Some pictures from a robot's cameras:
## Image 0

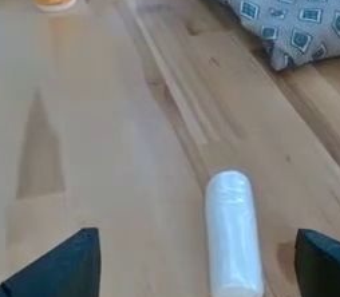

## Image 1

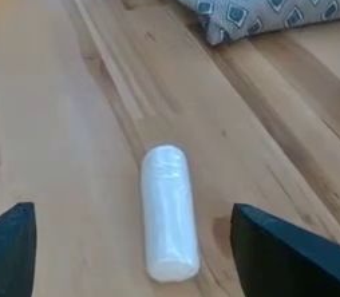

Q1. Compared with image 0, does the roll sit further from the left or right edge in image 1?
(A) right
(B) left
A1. (A)

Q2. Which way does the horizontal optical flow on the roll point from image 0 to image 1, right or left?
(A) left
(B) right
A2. (A)

